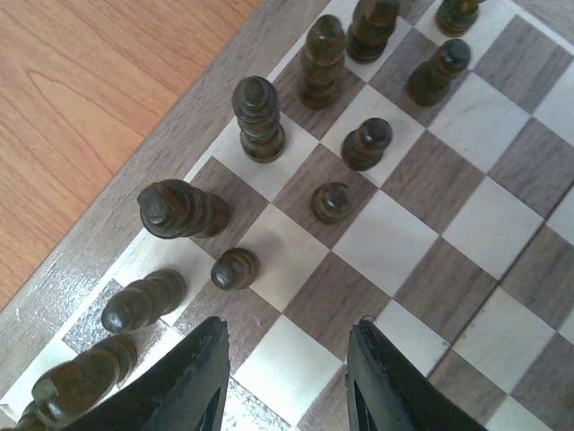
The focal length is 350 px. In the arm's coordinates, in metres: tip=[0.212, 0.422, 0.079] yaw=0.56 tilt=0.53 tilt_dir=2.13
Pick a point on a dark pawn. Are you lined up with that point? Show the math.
Dark pawn: pixel (429, 81)
Going straight down, the gripper lands at: (292, 311)
Error right in the image ≈ 0.050 m
Error up in the image ≈ 0.085 m
Image right, in the arm's axes = (cos(yaw), sin(yaw)) = (cos(0.56), sin(0.56)) = (0.847, 0.531)
Image up, in the arm's axes = (-sin(yaw), cos(yaw)) = (-0.531, 0.847)
Move = error right × image right + error up × image up = 0.050 × (0.847, 0.531) + 0.085 × (-0.531, 0.847) = (-0.003, 0.099) m
Target = tip + move = (0.212, 0.422) + (-0.003, 0.099) = (0.209, 0.521) m
Distance to move = √((-0.003)² + 0.099²) = 0.099 m
Lined up (within 0.02 m)? 0.099 ≥ 0.02, so no
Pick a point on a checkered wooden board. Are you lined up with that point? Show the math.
Checkered wooden board: pixel (453, 250)
Going straight down, the gripper lands at: (292, 311)
Error right in the image ≈ 0.063 m
Error up in the image ≈ 0.023 m
Image right, in the arm's axes = (cos(yaw), sin(yaw)) = (cos(0.56), sin(0.56)) = (0.847, 0.531)
Image up, in the arm's axes = (-sin(yaw), cos(yaw)) = (-0.531, 0.847)
Move = error right × image right + error up × image up = 0.063 × (0.847, 0.531) + 0.023 × (-0.531, 0.847) = (0.041, 0.053) m
Target = tip + move = (0.212, 0.422) + (0.041, 0.053) = (0.253, 0.475) m
Distance to move = √(0.041² + 0.053²) = 0.067 m
Lined up (within 0.02 m)? 0.067 ≥ 0.02, so no
